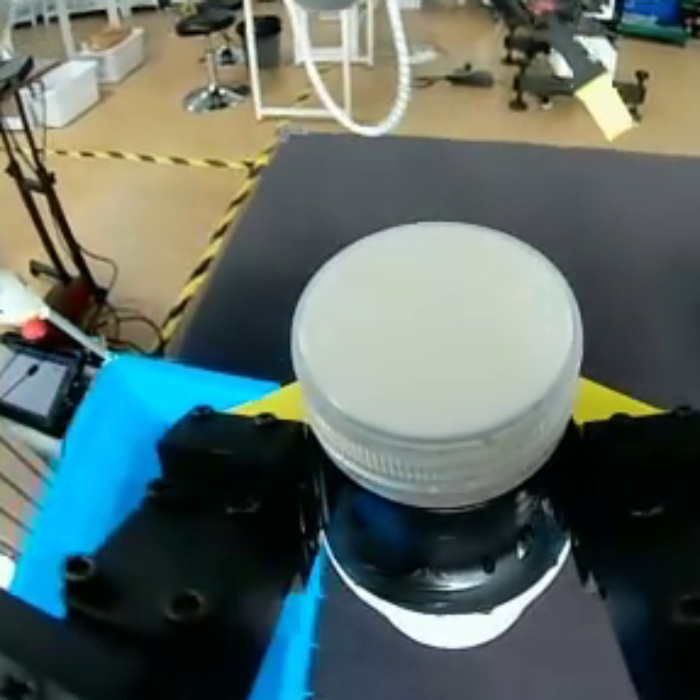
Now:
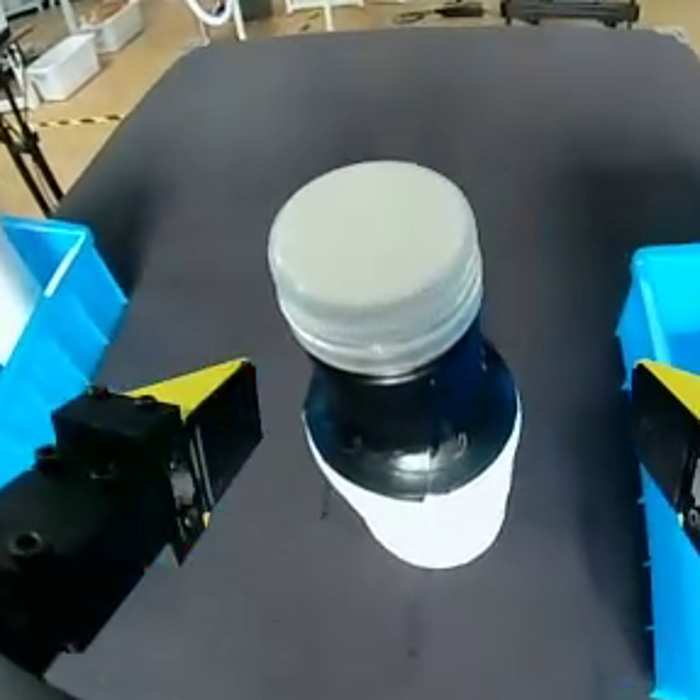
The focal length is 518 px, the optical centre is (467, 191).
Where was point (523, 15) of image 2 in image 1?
[535, 91]
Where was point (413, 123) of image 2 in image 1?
[568, 258]
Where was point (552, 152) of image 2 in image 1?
[691, 291]
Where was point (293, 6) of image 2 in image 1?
[301, 57]
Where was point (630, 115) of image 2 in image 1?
out of view
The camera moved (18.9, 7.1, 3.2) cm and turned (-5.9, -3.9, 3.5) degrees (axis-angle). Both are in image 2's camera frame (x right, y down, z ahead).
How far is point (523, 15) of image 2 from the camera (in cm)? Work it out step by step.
Match in image 1: (535, 91)
Lens distortion: too large to triangulate
Depth by eye: about 232.9 cm
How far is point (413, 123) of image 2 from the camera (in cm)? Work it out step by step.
Match in image 1: (568, 258)
Lens distortion: small
Without the rotation = (568, 258) rotated by (5.9, 3.9, -3.5) degrees = (607, 198)
Parallax in x = 607 - 413 = 194 px
Pixels from centre = 607 - 467 = 140 px
Depth = (focal length * move right - pixels from centre * move ahead) / parallax = (518 * 18.9 - 140 * 3.2) / 194 = (9790.2 - 448) / 194 = 9342.2 / 194 = 48.2 cm
